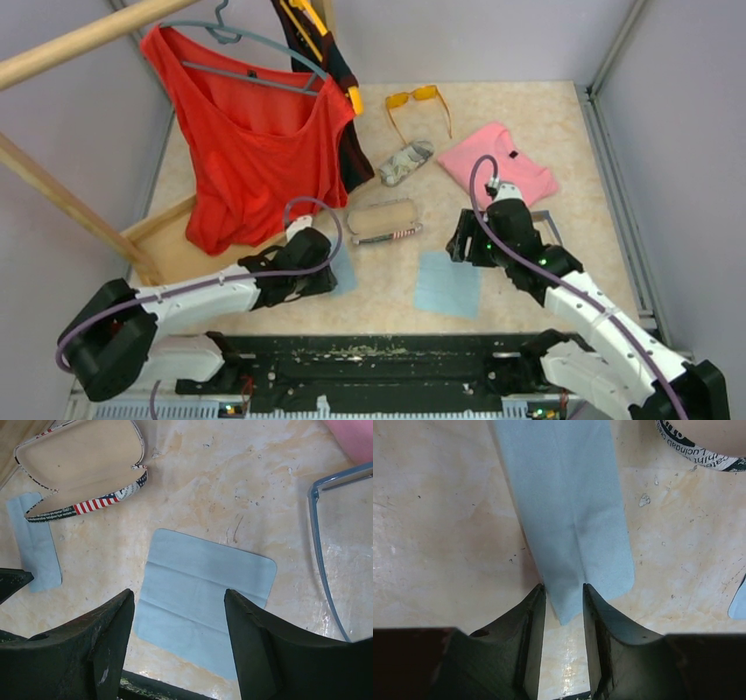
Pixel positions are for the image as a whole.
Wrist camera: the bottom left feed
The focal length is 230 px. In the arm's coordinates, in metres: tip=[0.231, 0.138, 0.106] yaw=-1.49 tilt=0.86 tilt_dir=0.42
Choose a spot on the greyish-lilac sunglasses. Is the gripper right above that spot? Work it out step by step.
Greyish-lilac sunglasses: at (324, 537)
Where the gripper would land: (215, 575)
Error right in the image ≈ 0.098 m
Error up in the image ≈ 0.039 m
Image right, in the arm's axes = (cos(yaw), sin(yaw)) = (cos(-1.49), sin(-1.49)) = (0.081, -0.997)
Image up, in the arm's axes = (-sin(yaw), cos(yaw)) = (0.997, 0.081)
Move = error right * image right + error up * image up = 0.098 * (0.081, -0.997) + 0.039 * (0.997, 0.081) = (0.047, -0.095) m
Target = tip + move = (0.231, 0.138) + (0.047, -0.095) = (0.278, 0.043) m
Length of the move = sqrt(0.047^2 + (-0.095)^2) = 0.106 m
Lined up (within 0.02 m)? 0.106 >= 0.02, so no
